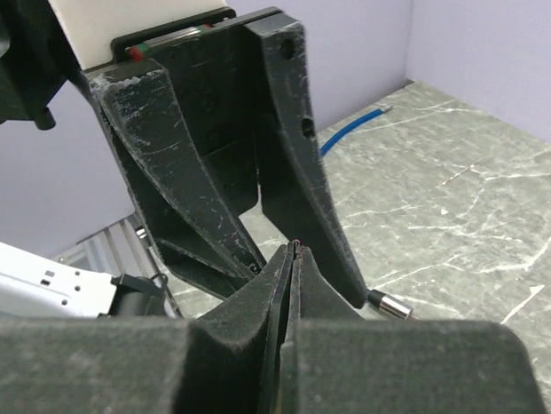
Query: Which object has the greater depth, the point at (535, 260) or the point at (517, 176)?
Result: The point at (517, 176) is further.
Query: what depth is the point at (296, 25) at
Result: Looks like 5.5 in.
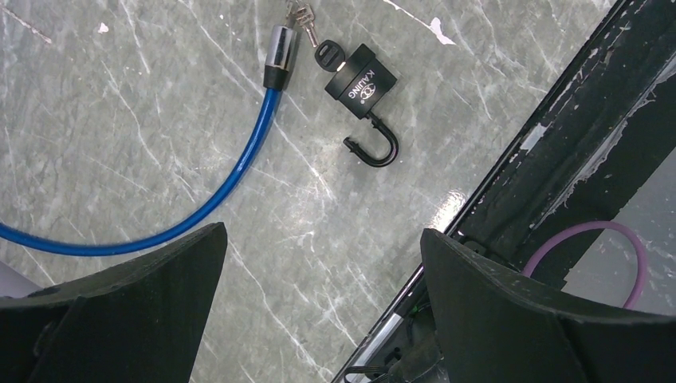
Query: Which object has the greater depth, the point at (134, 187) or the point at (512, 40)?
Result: The point at (134, 187) is further.
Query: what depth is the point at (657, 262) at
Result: Looks like 13.6 in.
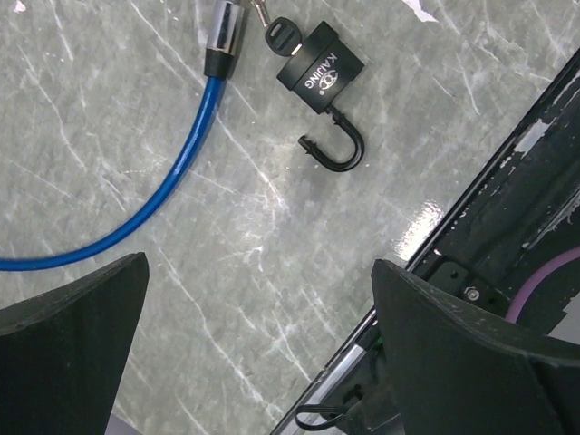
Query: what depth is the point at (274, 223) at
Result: Looks like 14.4 in.
